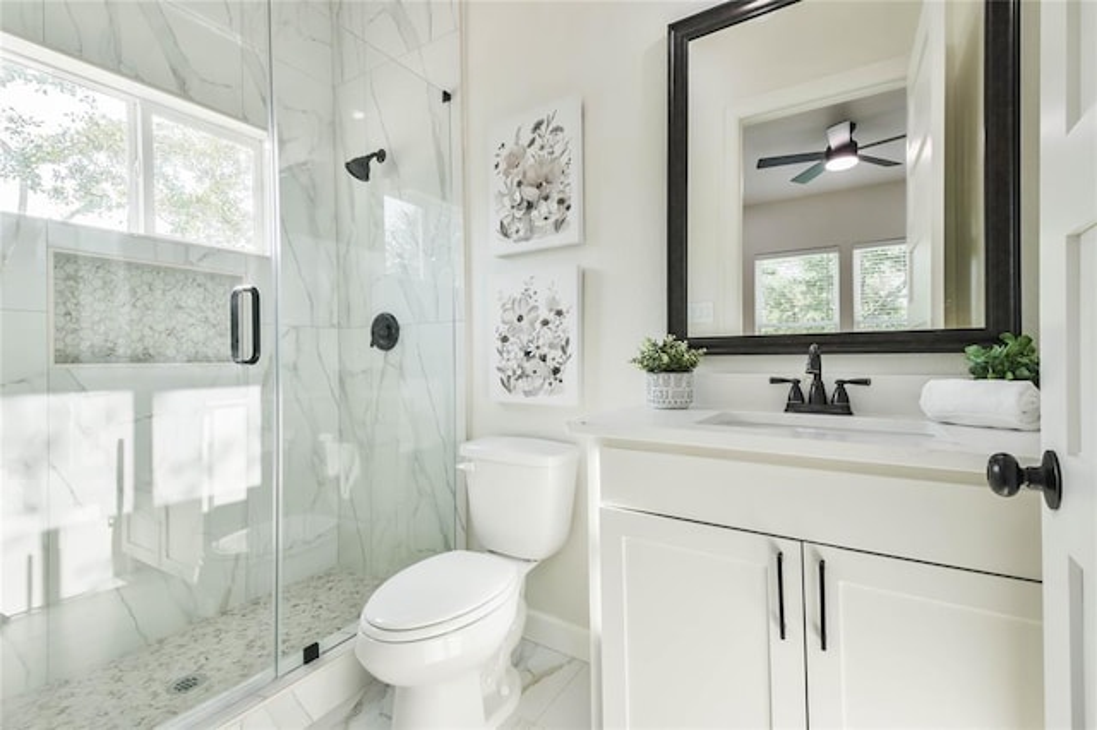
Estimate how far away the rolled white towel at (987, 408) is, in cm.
92.7
